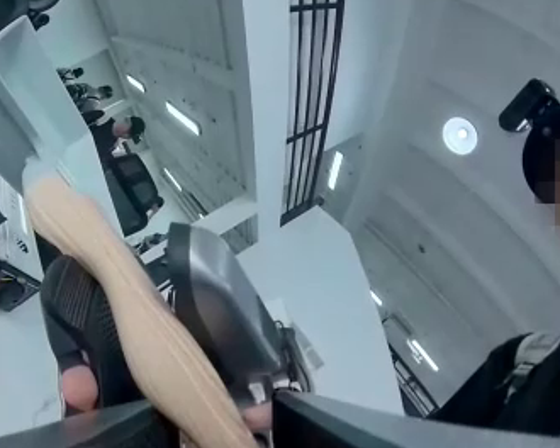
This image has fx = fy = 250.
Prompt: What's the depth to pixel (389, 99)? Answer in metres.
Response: 3.765 metres

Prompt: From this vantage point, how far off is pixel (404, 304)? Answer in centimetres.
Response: 625.8 centimetres

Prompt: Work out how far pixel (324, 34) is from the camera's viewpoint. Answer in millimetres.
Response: 2439 millimetres

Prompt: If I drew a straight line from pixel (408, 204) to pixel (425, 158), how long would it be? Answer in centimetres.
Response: 103.3 centimetres

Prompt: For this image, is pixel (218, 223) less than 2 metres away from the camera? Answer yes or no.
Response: no

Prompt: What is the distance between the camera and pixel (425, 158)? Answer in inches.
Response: 166.8 inches

